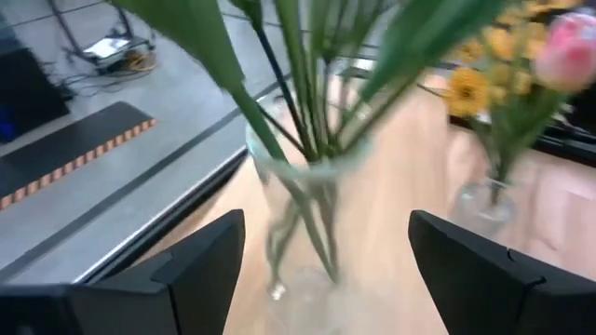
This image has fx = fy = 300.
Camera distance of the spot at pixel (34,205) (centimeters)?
about 162.6 centimeters
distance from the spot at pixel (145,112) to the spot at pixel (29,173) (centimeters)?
about 84.3 centimeters
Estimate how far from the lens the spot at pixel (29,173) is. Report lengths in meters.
about 1.767 meters
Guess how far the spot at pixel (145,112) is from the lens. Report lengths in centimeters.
about 234.0 centimeters
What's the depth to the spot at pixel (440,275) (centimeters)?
about 8.6 centimeters
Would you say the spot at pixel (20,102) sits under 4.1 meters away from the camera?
yes
